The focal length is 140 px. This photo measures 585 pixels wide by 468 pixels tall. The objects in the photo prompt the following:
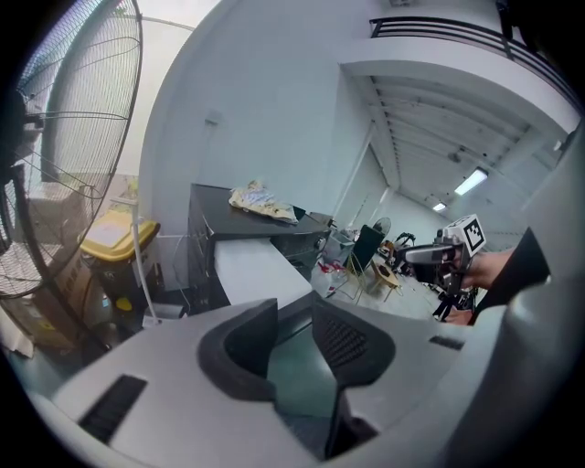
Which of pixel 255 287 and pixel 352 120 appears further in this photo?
pixel 352 120

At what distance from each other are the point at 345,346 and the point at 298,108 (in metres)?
1.397

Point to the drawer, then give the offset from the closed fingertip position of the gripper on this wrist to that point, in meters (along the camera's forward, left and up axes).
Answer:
(255,270), offset (0.199, 0.094, -0.034)

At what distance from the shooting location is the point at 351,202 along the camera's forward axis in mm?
3024

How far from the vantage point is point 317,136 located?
3.955 feet

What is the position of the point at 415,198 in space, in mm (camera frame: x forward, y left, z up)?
(3920, -4449, 1224)

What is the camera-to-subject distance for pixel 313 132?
1141mm

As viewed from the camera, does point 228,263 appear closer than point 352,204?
Yes

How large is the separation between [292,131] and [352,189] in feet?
6.983

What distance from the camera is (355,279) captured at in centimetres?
252.3

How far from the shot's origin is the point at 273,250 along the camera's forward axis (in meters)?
0.402

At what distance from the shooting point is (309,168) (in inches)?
53.88

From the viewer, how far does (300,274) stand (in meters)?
0.358

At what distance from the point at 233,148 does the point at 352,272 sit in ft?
9.292

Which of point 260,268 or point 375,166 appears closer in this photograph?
point 260,268

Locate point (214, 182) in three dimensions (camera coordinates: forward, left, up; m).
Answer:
(0.861, 0.549, 0.354)

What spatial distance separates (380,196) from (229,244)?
17.230ft

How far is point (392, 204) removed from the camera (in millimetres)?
4461
